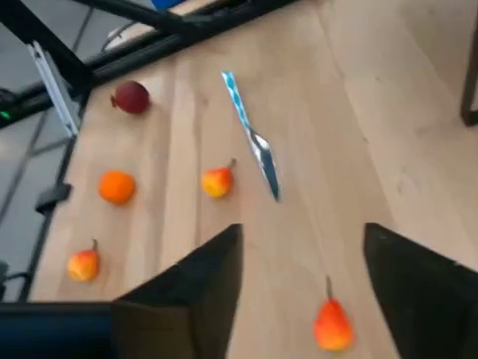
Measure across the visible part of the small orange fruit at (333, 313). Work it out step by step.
Physical size ≈ 2.4 cm
Endpoints: (313, 321), (344, 309)
Size in pixels = √((344 - 313)² + (321 - 309)²) = 33 px
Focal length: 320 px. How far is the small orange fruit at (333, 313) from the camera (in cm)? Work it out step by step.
Depth = focal length · physical size / size in pixels = 320 · 2.4 / 33 = 23.3 cm
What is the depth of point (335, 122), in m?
0.348
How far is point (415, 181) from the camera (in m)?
0.282
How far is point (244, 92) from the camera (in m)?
0.427
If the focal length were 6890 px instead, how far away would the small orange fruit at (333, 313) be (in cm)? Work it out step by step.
Depth = focal length · physical size / size in pixels = 6890 · 2.4 / 33 = 501.1 cm
